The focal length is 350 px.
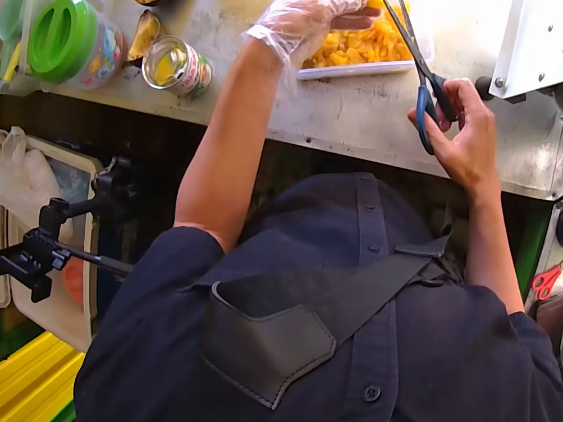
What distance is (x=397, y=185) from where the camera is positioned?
1068 millimetres

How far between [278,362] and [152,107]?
0.466m

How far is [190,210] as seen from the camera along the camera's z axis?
15.59 inches

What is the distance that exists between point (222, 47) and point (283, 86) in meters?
0.196

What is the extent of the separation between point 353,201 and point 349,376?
24.0 centimetres

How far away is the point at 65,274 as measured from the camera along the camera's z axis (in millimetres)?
774

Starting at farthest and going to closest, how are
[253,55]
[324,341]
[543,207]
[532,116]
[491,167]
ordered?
[543,207] → [532,116] → [491,167] → [253,55] → [324,341]

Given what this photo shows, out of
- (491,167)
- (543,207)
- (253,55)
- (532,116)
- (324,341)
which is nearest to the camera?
(324,341)

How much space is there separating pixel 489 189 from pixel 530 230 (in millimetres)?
298

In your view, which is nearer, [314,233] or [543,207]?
[314,233]

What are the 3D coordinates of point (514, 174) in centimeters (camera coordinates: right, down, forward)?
(37.5, -4.8, 46.8)

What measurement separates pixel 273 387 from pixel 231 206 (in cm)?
25.0

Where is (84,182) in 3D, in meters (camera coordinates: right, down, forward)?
(-0.432, -0.043, 0.664)

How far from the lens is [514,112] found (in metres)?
0.447

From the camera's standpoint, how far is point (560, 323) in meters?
0.469

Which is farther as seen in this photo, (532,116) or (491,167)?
(532,116)

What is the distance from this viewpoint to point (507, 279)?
375mm

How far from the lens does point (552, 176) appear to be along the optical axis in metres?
0.459

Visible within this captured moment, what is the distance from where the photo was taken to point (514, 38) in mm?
389

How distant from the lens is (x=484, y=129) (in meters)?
0.346

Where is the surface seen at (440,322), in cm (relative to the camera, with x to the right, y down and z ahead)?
(11.2, 8.6, 22.6)

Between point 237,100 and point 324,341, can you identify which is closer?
point 324,341

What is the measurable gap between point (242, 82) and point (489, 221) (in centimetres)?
33.4
